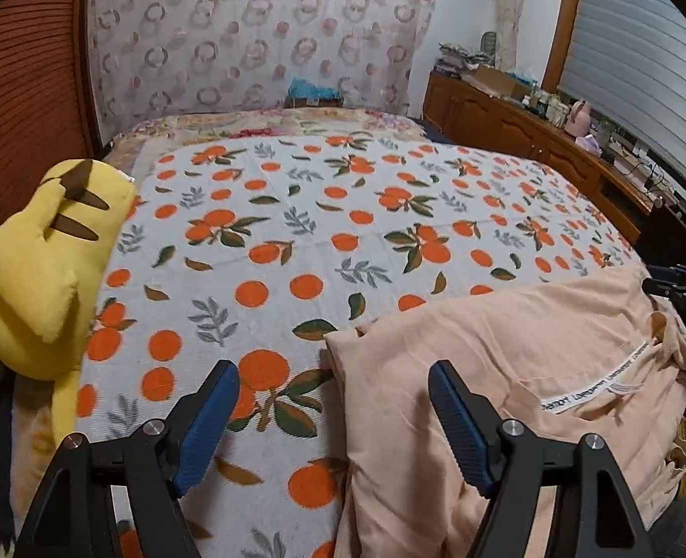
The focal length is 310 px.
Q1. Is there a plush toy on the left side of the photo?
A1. Yes, there is a plush toy on the left side.

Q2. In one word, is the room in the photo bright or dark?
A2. Bright

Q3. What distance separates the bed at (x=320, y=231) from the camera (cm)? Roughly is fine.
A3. 24 centimeters

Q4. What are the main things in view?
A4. A yellow plush toy, a peach garment, a cloth with an orange fruit print, wooden cabinets, a patterned curtain and black gripper fingers are in view.

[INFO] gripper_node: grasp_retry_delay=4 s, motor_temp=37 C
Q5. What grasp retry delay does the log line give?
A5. 4 seconds

